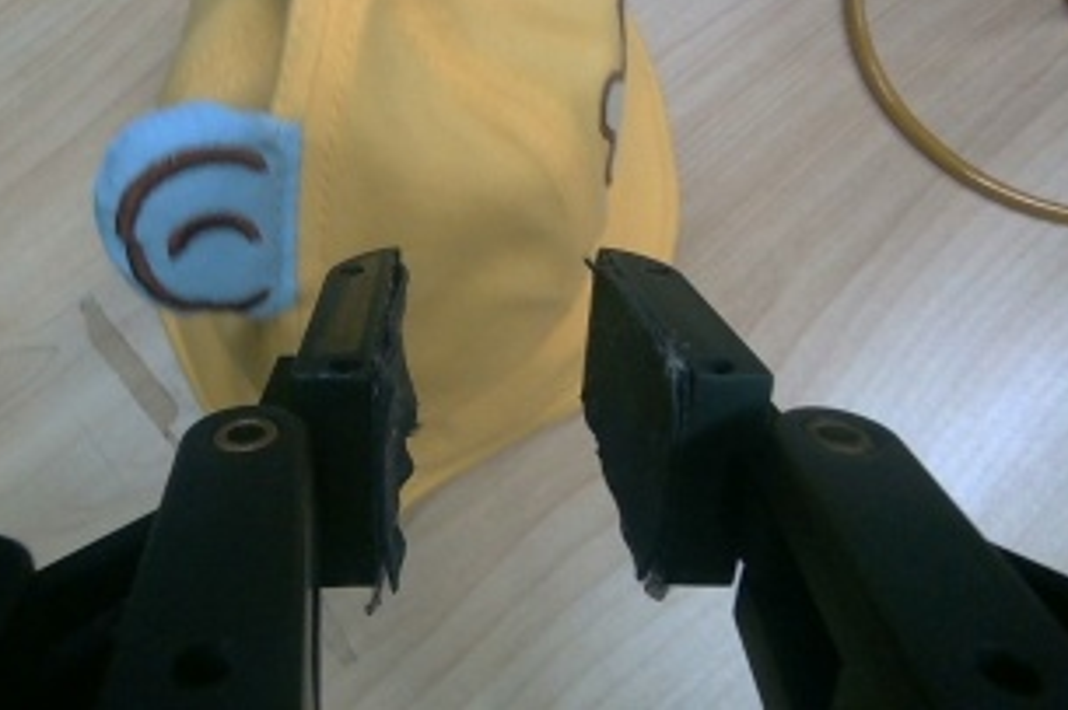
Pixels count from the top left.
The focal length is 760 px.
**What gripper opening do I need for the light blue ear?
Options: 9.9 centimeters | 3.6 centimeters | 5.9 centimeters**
3.6 centimeters

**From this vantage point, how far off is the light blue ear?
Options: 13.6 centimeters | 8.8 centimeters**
13.6 centimeters

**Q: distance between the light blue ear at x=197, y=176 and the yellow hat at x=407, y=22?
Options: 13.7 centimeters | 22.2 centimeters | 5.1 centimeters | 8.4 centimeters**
5.1 centimeters

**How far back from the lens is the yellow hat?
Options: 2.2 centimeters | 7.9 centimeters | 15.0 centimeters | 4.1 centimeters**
15.0 centimeters

